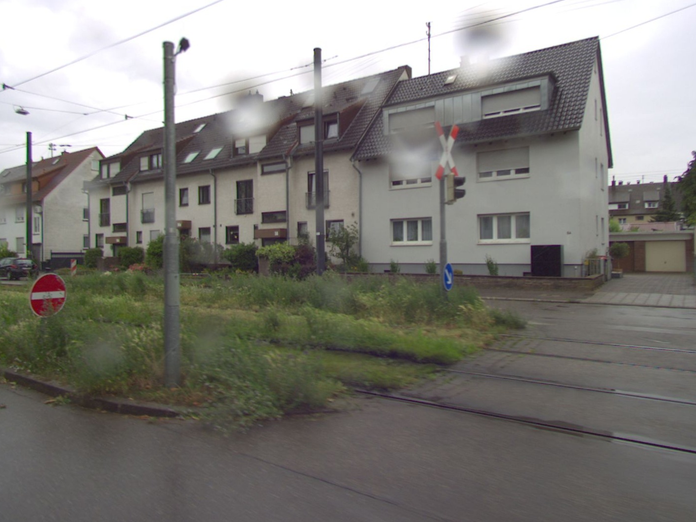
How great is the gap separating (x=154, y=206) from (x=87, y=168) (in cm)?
1800

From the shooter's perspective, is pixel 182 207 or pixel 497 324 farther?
pixel 182 207

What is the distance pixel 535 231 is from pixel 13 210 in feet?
162

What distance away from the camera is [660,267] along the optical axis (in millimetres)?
32980

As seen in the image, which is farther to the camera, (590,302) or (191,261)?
(191,261)

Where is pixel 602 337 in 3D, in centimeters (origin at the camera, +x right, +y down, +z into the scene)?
(426, 124, 840)

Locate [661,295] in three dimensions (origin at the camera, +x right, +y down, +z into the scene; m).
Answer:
(9.48, 1.02, 15.22)

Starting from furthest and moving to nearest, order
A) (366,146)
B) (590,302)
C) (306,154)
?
(306,154), (366,146), (590,302)

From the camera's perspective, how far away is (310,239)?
27.7m

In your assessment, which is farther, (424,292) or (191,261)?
(191,261)

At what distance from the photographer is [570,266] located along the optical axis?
799 inches

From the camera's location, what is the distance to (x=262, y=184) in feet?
94.7

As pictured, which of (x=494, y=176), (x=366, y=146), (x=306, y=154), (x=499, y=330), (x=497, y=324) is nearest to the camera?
(x=499, y=330)

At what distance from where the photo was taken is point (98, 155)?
4894 cm

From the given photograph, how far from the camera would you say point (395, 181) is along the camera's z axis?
24.8 meters

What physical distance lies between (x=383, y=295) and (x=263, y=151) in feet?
65.9

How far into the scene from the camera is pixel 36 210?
4461 centimetres

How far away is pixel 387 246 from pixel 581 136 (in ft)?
32.2

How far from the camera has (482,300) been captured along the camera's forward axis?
10542mm

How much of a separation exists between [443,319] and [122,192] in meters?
35.1

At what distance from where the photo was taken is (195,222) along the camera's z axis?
109 ft

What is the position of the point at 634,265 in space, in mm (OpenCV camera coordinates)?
(19264, 269, 33698)

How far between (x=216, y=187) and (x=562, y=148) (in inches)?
822
